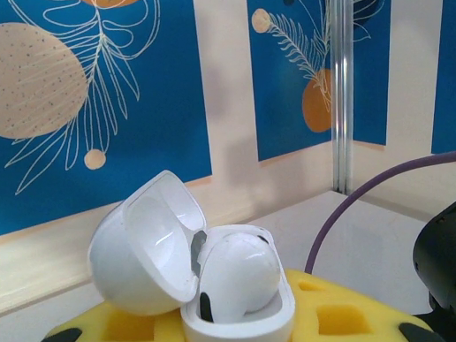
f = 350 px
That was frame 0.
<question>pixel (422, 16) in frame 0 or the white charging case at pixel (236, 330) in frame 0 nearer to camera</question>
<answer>The white charging case at pixel (236, 330) in frame 0.</answer>
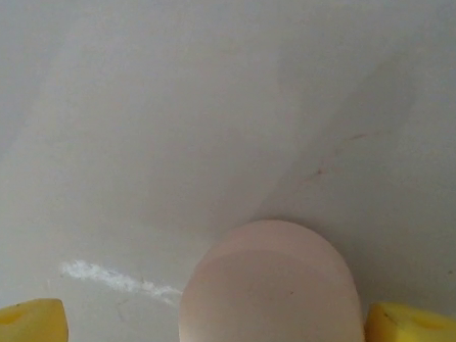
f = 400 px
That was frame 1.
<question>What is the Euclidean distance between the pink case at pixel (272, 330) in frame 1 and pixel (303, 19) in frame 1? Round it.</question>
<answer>7 centimeters.</answer>
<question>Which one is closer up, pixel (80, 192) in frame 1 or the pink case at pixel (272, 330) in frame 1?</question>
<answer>The pink case at pixel (272, 330) in frame 1.</answer>
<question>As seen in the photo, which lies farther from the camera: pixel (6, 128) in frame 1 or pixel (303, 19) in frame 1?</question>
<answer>Pixel (6, 128) in frame 1.</answer>
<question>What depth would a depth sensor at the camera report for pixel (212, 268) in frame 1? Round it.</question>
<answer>9 centimeters.</answer>
